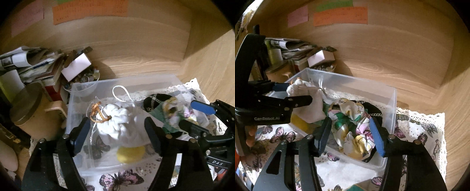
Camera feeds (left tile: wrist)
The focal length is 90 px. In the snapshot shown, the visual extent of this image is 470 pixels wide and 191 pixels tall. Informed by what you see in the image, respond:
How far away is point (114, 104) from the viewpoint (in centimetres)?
11.4

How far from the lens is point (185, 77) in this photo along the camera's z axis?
1.123 ft

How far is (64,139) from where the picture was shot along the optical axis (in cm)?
6.9

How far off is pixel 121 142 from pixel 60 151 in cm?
7.5

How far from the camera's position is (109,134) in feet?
0.330

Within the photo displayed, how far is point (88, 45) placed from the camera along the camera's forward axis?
0.218 m

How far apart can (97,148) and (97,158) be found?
0.022 metres

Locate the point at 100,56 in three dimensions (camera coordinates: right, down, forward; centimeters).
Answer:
(-5.1, -11.7, 25.4)

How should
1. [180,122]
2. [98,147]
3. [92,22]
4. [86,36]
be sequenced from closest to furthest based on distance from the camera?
[180,122] → [98,147] → [92,22] → [86,36]

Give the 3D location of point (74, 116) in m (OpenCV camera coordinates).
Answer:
(-0.068, 0.033, 0.129)

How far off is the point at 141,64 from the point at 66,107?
28.5cm

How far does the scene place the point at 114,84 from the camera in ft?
0.621

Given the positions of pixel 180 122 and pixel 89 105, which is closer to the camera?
pixel 180 122

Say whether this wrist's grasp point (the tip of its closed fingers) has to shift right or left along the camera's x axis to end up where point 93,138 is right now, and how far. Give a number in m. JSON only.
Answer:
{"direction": "left", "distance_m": 0.048}

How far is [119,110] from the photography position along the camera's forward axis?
106mm

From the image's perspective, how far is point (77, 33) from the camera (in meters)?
0.183

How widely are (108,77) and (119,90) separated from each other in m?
0.109

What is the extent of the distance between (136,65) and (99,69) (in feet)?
0.439

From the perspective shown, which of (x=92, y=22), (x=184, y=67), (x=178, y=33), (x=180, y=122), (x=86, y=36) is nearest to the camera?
(x=180, y=122)

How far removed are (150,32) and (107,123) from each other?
0.297 meters

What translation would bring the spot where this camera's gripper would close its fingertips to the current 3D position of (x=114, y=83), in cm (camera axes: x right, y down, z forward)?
(-0.6, -5.9, 5.7)

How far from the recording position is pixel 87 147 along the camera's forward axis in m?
0.150

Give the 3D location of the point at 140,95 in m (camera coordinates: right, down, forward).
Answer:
(0.065, 0.002, 0.246)

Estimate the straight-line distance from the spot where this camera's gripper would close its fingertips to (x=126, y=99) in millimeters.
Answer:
112

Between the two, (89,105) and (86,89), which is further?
(89,105)

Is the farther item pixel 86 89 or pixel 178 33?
pixel 178 33

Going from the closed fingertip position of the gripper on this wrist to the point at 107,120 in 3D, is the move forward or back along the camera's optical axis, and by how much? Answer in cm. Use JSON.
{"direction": "back", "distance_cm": 2.8}
